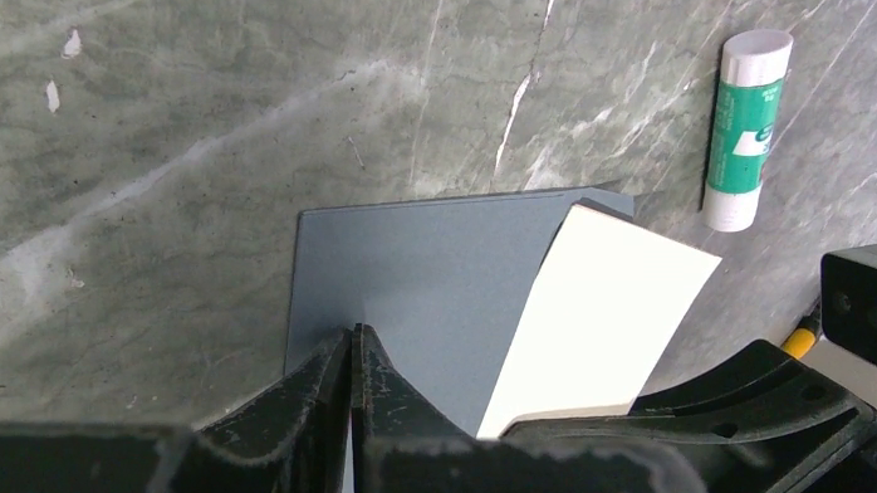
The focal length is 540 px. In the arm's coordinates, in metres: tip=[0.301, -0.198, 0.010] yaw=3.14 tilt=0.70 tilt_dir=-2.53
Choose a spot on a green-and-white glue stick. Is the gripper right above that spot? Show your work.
Green-and-white glue stick: at (754, 64)
Where the gripper would land: (343, 327)
Offset right in the picture ≈ 0.155 m
Offset up in the picture ≈ 0.059 m
Picture right, in the arm's axes = (cos(yaw), sin(yaw)) = (cos(3.14), sin(3.14)) = (-1.000, 0.002)
Picture up, in the arm's axes = (-sin(yaw), cos(yaw)) = (-0.002, -1.000)
Move = offset right · picture right + offset up · picture up = 0.155 · (-1.000, 0.002) + 0.059 · (-0.002, -1.000) = (-0.155, -0.059) m
New position = tip + move = (0.301, -0.198) + (-0.155, -0.059) = (0.146, -0.257) m
Length of the move = √((-0.155)² + (-0.059)²) = 0.166 m
Lined up (within 0.02 m)? 0.166 ≥ 0.02, so no
